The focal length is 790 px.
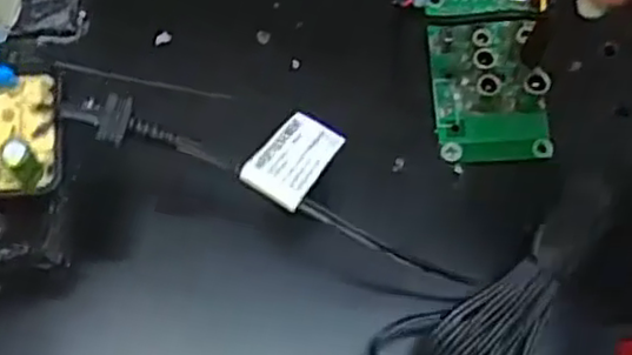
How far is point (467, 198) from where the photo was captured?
0.909 feet

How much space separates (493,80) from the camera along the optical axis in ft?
0.904

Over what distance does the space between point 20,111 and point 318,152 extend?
87 millimetres

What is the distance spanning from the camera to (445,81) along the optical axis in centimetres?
29.1

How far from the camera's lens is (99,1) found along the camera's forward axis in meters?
0.305

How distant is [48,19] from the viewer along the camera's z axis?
29.3cm

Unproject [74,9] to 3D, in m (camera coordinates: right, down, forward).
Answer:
(-0.089, -0.062, 0.297)

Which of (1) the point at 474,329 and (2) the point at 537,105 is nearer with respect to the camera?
(1) the point at 474,329

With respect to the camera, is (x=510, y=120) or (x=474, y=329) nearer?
(x=474, y=329)

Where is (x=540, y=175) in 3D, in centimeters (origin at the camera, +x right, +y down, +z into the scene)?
(7.9, -0.1, 27.7)

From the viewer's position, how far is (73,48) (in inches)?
11.62

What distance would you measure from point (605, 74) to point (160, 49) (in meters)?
0.165

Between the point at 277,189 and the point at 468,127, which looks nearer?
the point at 277,189

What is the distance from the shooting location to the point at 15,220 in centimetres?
26.4

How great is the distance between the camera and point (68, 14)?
29.5 centimetres

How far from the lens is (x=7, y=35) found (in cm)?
29.3

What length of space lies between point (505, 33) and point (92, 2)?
156 mm

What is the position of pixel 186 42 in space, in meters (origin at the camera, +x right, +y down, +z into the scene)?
(-0.048, -0.050, 0.297)

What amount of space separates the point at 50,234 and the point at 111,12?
9.2 cm
